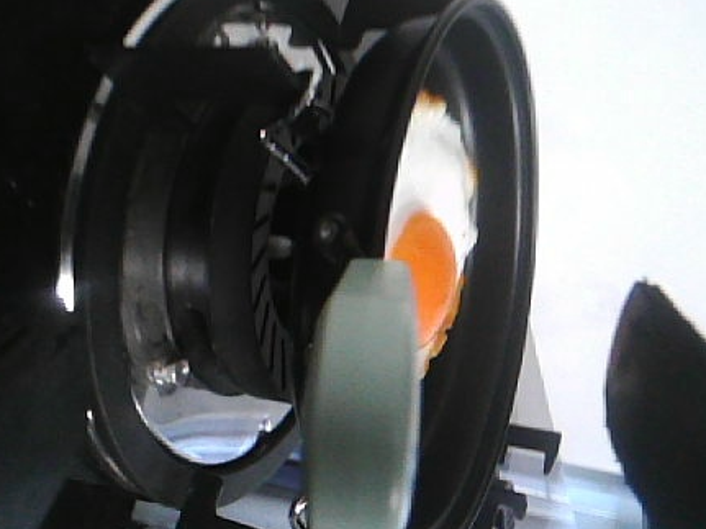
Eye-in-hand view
Find the depth of point (325, 492). (Unit: centimeters) -> 10.0 cm
Checking: how far is point (377, 444) from point (601, 208) in centimeters? -> 59.9 cm
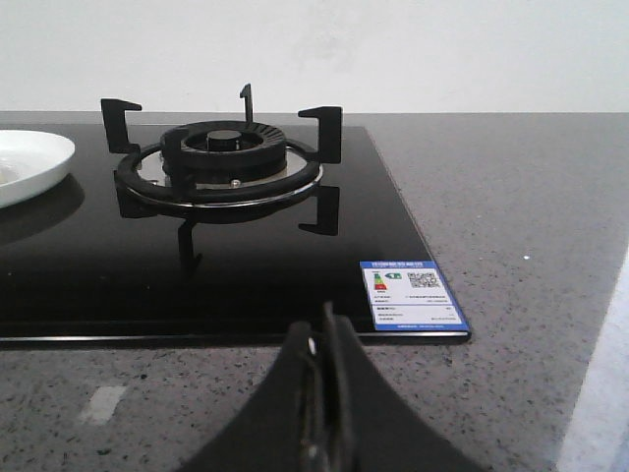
Find the depth of point (349, 285). (Unit: centimeters) -> 27.2 cm
Checking: how far is point (134, 368) from point (162, 350) in centimeters? -> 1.5 cm
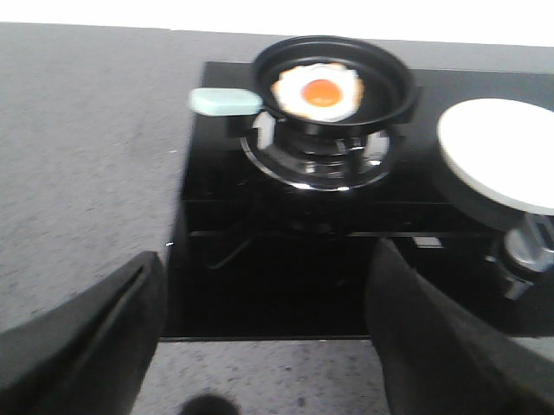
Find the depth of point (492, 122). (Unit: centimeters) -> 50.8 cm
Checking: how far is point (460, 323) from point (16, 282) in centimeters? -> 35.8 cm
